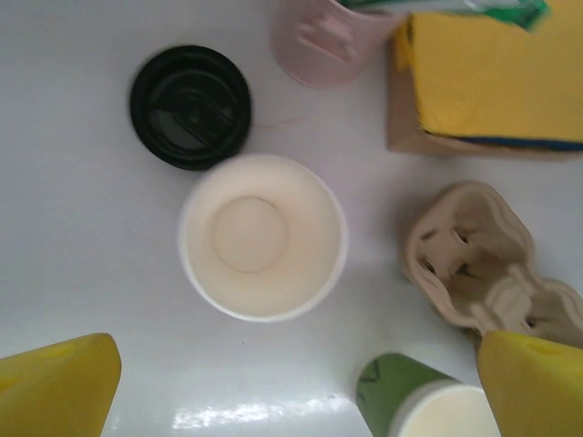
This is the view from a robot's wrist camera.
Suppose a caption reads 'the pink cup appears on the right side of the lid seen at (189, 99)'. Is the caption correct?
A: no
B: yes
B
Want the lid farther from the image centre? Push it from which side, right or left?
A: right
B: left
A
